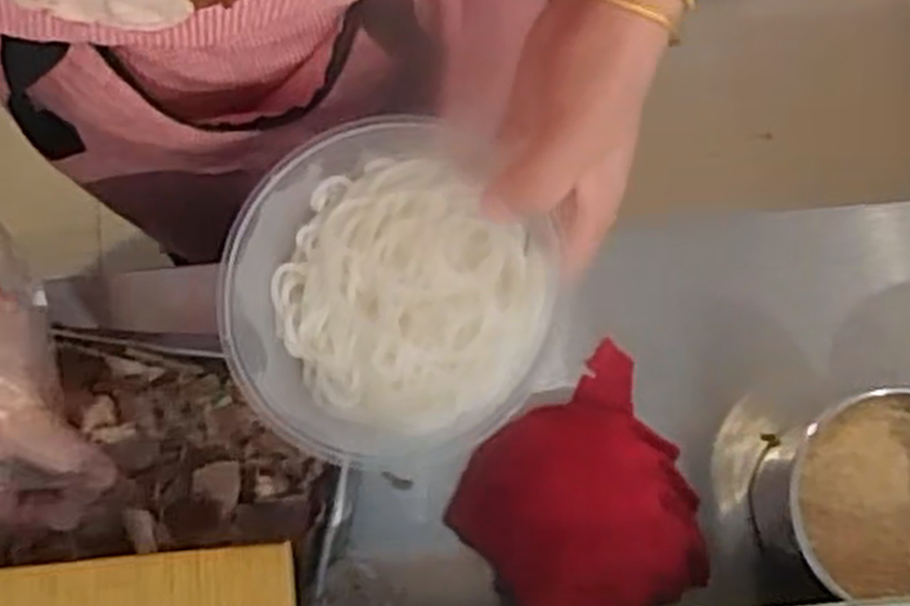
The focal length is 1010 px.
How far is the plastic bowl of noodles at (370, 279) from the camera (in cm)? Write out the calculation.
Edge pixels: (399, 119), (399, 483)
Real span: about 15.9 cm
Span in pixels = 483 - 119 = 364 px
Distance from the camera = focal length * real span / span in pixels = 1010 * 15.9 / 364 = 44.1 cm
